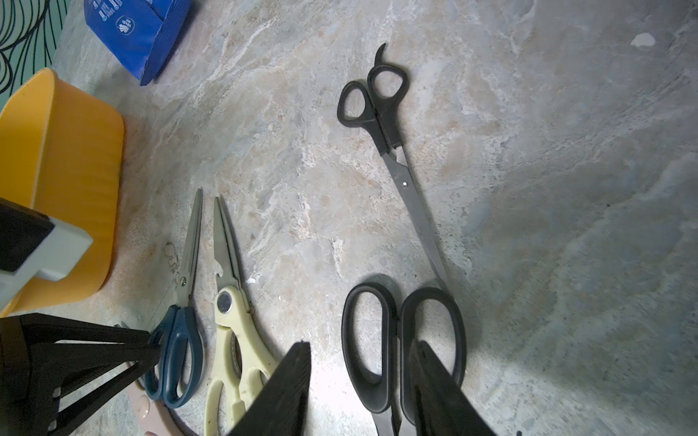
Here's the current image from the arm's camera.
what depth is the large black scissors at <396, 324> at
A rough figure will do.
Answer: It's about 6in away.
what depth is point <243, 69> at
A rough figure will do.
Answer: It's about 9in away.
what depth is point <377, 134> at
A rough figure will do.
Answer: It's about 6in away.
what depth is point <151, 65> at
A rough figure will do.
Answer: It's about 11in away.
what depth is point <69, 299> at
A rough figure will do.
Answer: It's about 10in away.
